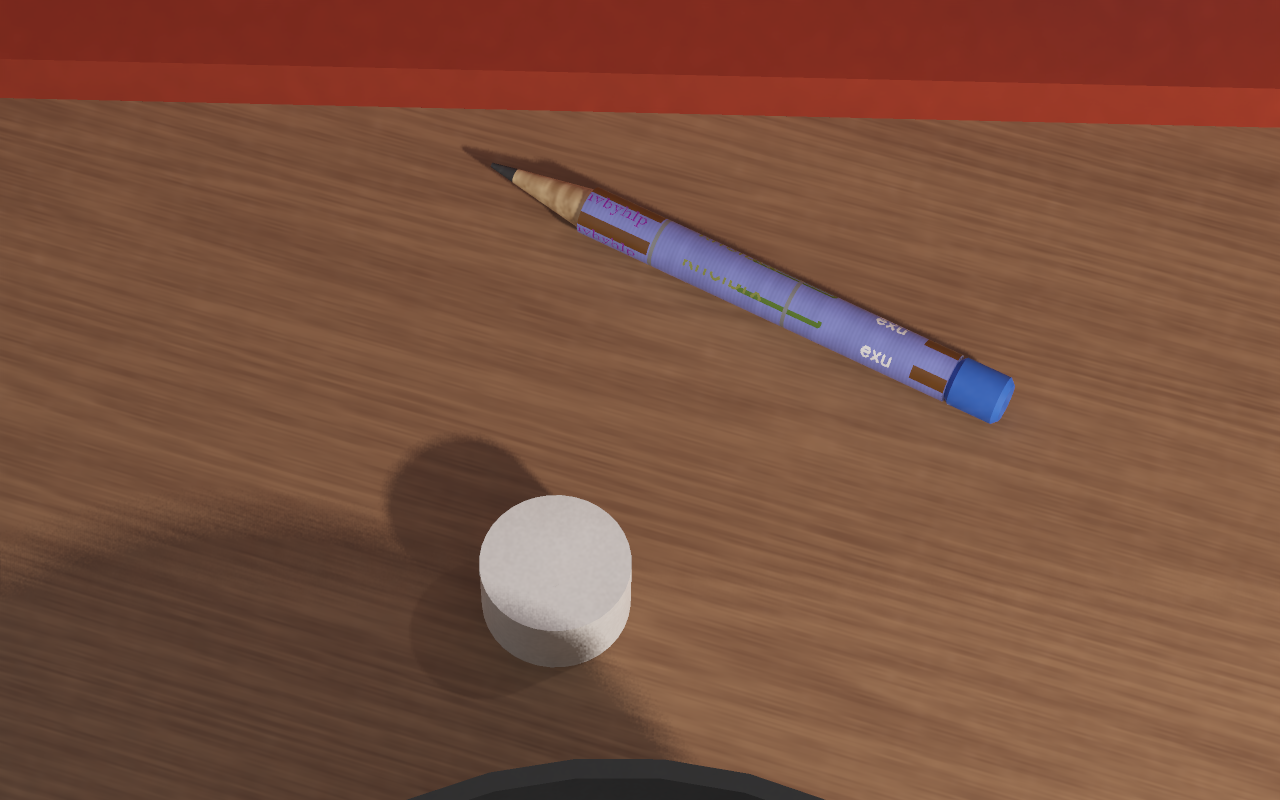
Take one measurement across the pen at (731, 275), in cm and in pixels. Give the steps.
True size ≈ 10.3 cm
Edge pixels: (491, 165), (1007, 403)
Size in pixels = √((1007 - 491)² + (403 - 165)²) = 568 px
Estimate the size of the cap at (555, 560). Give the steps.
True size ≈ 2.8 cm
Edge pixels: (555, 495), (555, 666)
Size in pixels = 666 - 495 = 171 px
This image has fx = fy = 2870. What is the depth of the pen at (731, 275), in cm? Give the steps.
Depth = focal length · true size / size in pixels = 2870 · 10.3 / 568 = 52.0 cm
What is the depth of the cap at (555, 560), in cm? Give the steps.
Depth = focal length · true size / size in pixels = 2870 · 2.8 / 171 = 47.0 cm
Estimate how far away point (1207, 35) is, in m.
0.525
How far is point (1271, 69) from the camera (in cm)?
52.2
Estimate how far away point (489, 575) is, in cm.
46.5
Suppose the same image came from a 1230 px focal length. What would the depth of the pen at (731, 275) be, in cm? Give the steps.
Depth = focal length · true size / size in pixels = 1230 · 10.3 / 568 = 22.3 cm
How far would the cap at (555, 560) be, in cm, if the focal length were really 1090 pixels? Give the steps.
Depth = focal length · true size / size in pixels = 1090 · 2.8 / 171 = 17.8 cm
